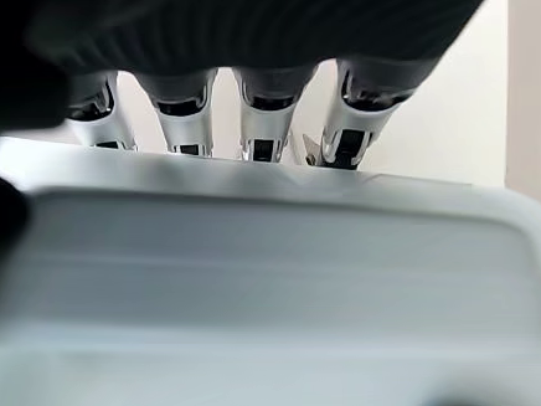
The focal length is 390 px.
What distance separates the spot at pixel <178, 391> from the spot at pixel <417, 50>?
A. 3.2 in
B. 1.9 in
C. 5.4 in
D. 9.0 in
A

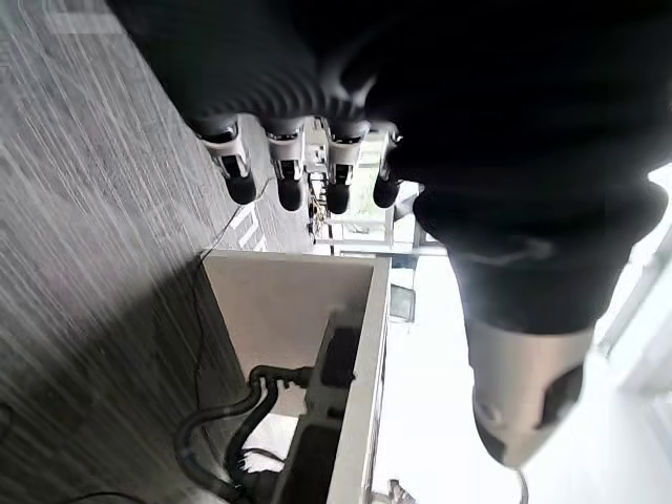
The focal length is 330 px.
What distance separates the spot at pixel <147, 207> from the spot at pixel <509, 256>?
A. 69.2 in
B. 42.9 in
B

